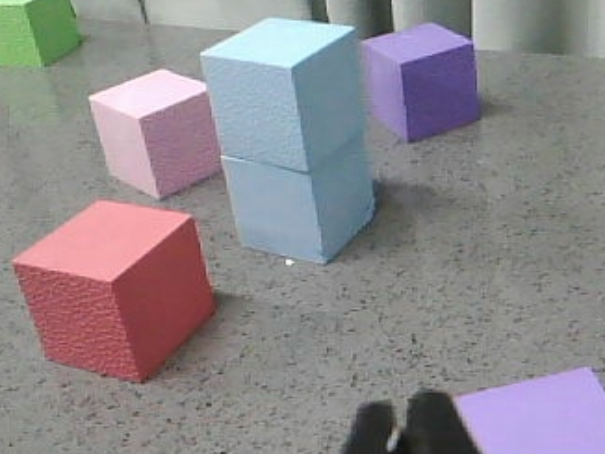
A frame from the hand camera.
1. Seen from in front of a backlit sign showing this photo, does the block at pixel column 115, row 286 appear to the left or right of the purple cube at pixel column 422, row 67?
A) left
B) right
A) left
2. Which way would a fan aimed from the block at pixel column 115, row 286 at the purple cube at pixel column 422, row 67 push the air, left or right as seen by the camera?
A) right
B) left
A) right
